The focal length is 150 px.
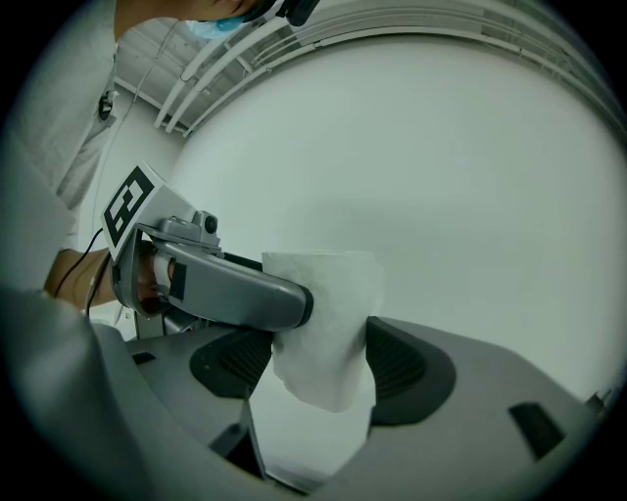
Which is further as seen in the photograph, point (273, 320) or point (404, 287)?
point (404, 287)

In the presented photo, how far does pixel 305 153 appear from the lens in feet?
1.314

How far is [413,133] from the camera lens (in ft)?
0.915

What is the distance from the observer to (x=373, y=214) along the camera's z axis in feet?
0.969

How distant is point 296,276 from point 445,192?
0.341 meters

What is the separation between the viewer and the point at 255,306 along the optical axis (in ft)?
0.256

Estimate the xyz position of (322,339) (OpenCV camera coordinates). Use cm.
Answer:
(0.5, 6.3, 9.1)

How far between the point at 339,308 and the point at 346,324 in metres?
0.013

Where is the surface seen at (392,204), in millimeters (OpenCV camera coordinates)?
(159, -87, 283)

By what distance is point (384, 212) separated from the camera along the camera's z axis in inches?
11.31

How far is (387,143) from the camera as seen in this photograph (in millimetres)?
305

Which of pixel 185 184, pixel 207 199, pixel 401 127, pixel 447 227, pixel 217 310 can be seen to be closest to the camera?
pixel 217 310

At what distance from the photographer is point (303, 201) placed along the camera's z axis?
0.371 meters

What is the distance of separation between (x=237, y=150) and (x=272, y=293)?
77.1 centimetres

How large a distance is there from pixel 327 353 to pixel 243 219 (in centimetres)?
47.2

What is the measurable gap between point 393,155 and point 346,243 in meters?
0.241

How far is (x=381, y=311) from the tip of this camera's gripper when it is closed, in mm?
214

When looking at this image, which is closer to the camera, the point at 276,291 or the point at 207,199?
the point at 276,291

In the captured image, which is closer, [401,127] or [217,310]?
[217,310]

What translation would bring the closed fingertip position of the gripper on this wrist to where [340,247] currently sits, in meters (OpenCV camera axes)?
(0.059, -0.050, 0.206)

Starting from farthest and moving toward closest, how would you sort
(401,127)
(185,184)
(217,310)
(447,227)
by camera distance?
(185,184), (401,127), (447,227), (217,310)

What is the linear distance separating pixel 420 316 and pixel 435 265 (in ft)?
0.325

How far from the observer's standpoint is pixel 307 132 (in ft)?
1.363

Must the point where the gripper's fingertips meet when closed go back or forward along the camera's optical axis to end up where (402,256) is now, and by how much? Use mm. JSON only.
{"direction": "forward", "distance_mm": 154}

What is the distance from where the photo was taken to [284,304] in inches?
3.23

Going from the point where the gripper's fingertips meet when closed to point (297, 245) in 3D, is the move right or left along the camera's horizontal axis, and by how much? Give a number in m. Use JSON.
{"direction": "left", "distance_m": 0.038}

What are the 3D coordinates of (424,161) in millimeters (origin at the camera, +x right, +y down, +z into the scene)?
(245, -189, 263)
